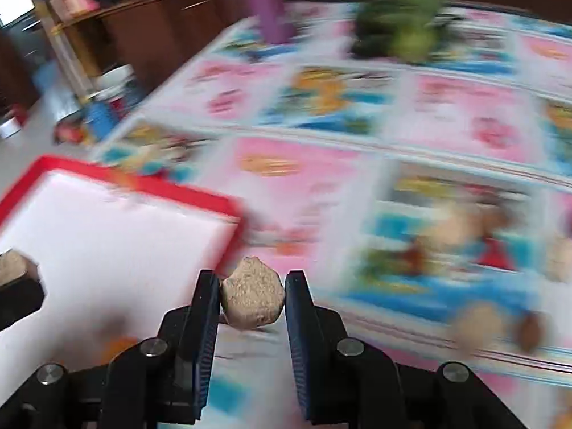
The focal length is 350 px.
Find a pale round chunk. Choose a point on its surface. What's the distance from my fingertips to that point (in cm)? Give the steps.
Where the fingertips would meet: at (254, 286), depth ≈ 12.9 cm
Pale round chunk: at (254, 291), depth ≈ 11.3 cm
Ahead = object depth − fingertip depth = 11.3 − 12.9 = -1.6 cm
Right of the fingertips ≈ 0.0 cm
Down from the fingertips ≈ -0.3 cm
Total distance = √(ahead² + right² + down²) = √((-1.6)² + 0.0² + (-0.3)²) = 1.6 cm
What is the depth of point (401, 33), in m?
0.336
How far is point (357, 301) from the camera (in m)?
0.194
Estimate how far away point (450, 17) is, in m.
0.336
